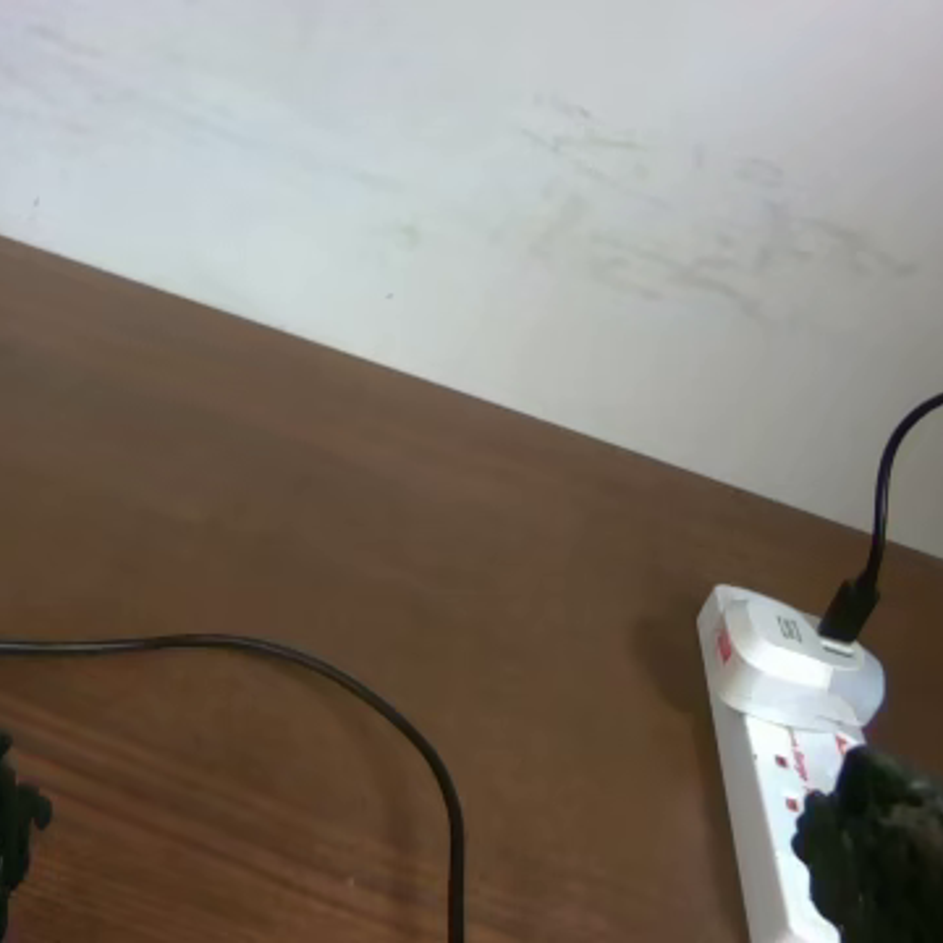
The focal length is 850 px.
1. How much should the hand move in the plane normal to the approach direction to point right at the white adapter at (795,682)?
15.0 cm right / 15.5 cm down
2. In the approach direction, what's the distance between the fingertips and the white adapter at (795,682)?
roughly 21.2 cm
